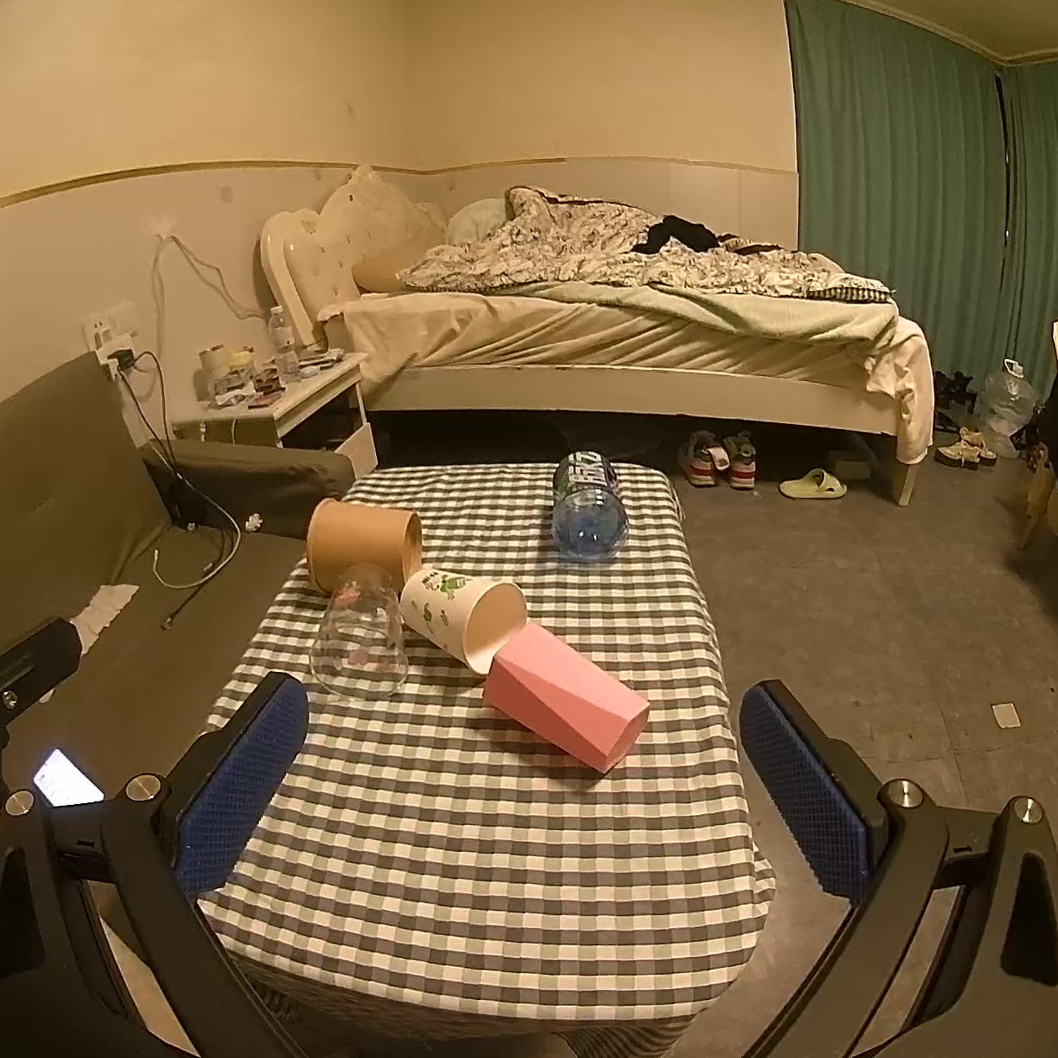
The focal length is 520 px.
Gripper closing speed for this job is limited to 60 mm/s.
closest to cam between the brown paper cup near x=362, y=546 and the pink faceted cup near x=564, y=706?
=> The pink faceted cup is the nearer one.
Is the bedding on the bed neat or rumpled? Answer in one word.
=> Rumpled
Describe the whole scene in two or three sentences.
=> A bedroom is seen from behind a two-jawed gripper, with a table under a checked cloth in the middle and several cups and a clear bottle-like container on it. Behind it is a bed with rumpled bedding, next to a cluttered nightstand. There is a dark sofa on the left, and shoes and green curtains are on the right.
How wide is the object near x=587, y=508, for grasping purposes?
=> Around 6.6 centimeters, I'd say.
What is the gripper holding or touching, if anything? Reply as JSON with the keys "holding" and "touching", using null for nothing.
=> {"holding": null, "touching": null}
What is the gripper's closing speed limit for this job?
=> The gripper's closing speed is limited to 60 mm/s.
